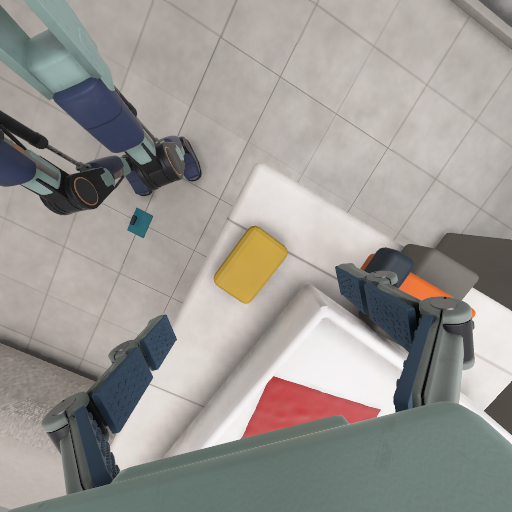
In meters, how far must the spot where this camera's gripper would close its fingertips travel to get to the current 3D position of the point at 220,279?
0.12

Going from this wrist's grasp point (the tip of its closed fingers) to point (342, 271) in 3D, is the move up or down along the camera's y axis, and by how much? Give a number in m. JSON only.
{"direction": "up", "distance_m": 0.027}

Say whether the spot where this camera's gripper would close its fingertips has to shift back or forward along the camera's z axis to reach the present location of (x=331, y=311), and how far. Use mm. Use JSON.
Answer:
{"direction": "forward", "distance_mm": 65}

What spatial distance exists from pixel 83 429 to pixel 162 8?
1.39 m

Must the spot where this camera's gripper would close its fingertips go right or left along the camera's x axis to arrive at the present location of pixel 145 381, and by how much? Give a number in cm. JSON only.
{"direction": "left", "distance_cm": 6.5}

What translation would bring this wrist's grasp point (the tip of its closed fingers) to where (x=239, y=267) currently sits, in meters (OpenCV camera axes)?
(-0.020, -0.023, 0.104)

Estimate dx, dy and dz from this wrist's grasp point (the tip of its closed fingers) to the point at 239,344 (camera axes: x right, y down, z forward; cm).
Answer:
(-2.4, 10.2, 16.1)

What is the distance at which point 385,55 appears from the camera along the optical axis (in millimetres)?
912

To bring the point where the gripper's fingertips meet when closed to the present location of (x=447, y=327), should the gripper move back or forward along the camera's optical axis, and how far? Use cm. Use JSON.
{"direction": "back", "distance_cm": 8.7}

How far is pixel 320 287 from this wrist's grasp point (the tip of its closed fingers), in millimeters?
174

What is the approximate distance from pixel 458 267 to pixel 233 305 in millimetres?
296

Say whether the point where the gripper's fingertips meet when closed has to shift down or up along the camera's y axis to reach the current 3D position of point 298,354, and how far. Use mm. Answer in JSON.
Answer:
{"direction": "down", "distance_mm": 114}

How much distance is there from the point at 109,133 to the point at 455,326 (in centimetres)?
54.4

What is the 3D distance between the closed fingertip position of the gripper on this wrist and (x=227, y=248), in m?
0.14

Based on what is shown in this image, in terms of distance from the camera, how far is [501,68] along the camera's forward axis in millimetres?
931

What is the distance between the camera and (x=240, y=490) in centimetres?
3.2

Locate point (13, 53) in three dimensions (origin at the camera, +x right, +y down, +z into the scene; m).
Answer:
(-0.338, -0.282, 0.287)

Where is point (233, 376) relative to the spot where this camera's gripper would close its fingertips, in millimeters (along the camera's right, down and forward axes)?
(-33, 148, 154)

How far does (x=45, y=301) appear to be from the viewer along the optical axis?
1127mm

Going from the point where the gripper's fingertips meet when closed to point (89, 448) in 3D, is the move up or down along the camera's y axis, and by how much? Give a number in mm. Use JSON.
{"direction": "down", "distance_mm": 25}
